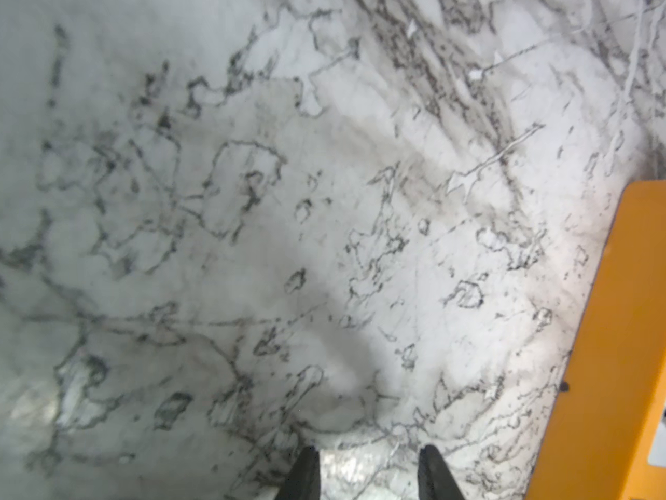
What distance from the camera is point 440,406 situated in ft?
0.36

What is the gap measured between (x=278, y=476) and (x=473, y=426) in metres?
0.07

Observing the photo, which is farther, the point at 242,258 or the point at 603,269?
the point at 603,269

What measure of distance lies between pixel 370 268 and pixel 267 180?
3.5 centimetres

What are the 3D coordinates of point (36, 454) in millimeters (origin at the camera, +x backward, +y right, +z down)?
(-74, -60, 39)

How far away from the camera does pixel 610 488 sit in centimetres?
10.5

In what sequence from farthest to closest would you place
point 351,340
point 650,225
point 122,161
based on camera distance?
point 650,225
point 351,340
point 122,161

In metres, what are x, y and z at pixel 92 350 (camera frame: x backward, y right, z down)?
(-0.076, -0.050, 0.020)

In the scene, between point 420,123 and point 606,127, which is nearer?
point 420,123

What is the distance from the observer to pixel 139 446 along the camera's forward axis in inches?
3.17

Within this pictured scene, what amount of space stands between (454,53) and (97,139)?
0.09 meters

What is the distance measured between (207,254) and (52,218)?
0.03 m

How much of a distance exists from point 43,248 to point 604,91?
0.17 m

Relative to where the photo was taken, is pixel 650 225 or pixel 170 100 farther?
pixel 650 225

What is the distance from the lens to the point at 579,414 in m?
0.12

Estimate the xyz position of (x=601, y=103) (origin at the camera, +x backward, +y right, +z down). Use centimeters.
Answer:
(-12.1, 9.8, -5.0)

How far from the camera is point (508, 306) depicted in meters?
0.12

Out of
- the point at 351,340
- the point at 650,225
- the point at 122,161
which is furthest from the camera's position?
the point at 650,225

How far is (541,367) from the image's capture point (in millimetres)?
125

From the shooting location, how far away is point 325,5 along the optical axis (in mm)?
85

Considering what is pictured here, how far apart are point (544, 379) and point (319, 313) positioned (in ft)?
0.32

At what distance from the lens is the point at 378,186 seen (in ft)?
0.31

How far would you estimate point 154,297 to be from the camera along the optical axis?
7.9 centimetres
